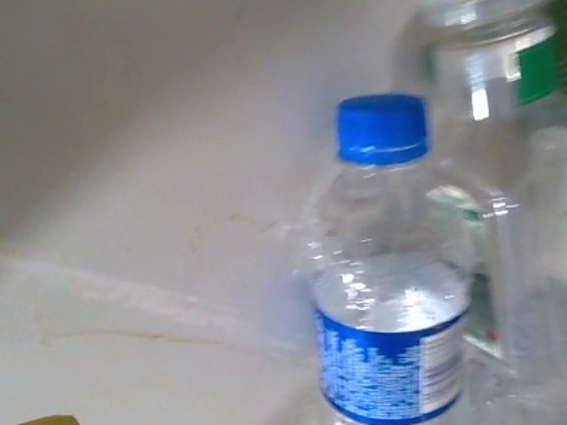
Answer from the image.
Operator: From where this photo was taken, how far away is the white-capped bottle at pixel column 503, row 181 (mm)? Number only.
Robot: 199
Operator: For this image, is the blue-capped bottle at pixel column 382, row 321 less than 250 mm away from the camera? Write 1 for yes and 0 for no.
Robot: 1
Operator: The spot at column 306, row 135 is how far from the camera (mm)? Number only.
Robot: 198
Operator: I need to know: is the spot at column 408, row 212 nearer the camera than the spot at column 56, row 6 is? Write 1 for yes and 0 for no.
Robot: 0
